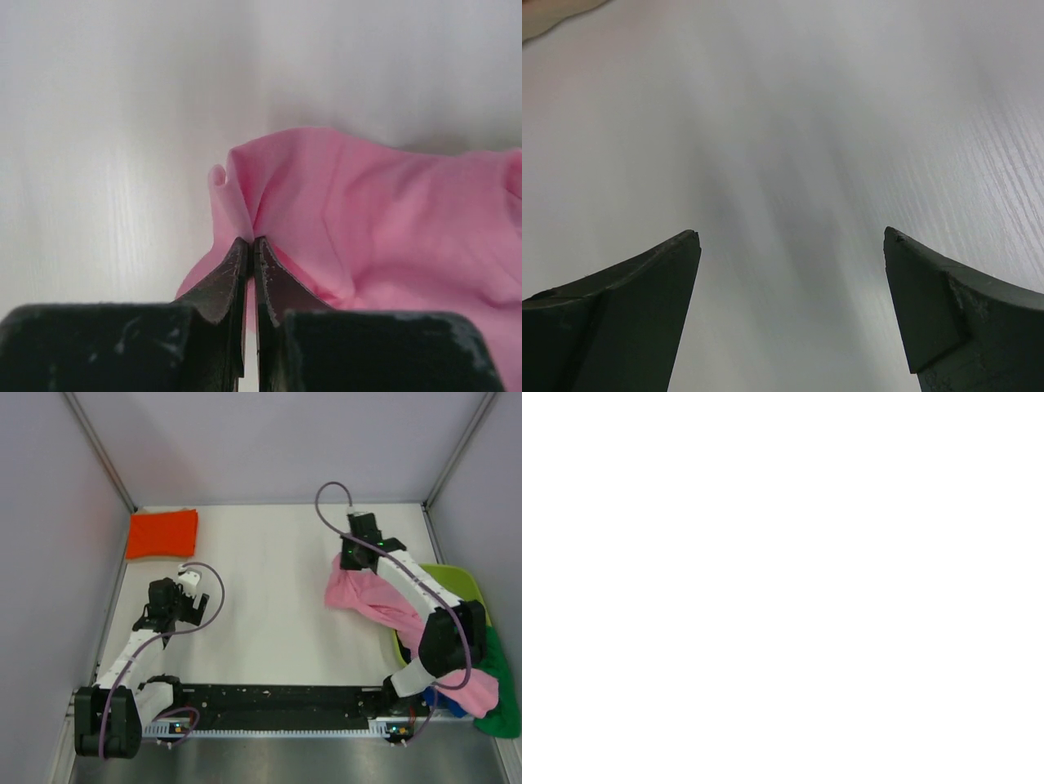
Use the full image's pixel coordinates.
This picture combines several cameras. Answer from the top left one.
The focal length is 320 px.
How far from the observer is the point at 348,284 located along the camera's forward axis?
0.697 ft

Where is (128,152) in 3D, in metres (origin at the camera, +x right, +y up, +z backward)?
(-0.116, 0.041, -0.279)

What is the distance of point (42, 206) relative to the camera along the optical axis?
301 millimetres

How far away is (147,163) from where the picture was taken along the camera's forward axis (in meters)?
0.279

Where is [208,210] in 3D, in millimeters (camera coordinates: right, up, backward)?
(-46, -11, -281)

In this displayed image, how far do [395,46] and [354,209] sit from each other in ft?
0.416

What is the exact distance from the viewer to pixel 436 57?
0.770 ft

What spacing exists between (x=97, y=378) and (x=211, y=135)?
9.79 inches

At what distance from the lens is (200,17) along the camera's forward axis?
0.249 meters

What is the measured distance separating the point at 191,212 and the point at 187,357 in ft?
0.845

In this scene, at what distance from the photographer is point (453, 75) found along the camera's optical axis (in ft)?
0.773

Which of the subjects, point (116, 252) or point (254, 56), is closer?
point (254, 56)

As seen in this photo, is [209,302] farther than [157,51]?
No

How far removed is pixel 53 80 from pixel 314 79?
22.3cm

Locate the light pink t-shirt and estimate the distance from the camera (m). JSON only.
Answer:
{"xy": [367, 220], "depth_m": 0.220}

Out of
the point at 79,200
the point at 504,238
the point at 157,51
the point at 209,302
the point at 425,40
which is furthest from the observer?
the point at 79,200

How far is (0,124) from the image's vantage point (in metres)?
0.288

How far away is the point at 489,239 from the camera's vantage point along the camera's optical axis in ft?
0.681
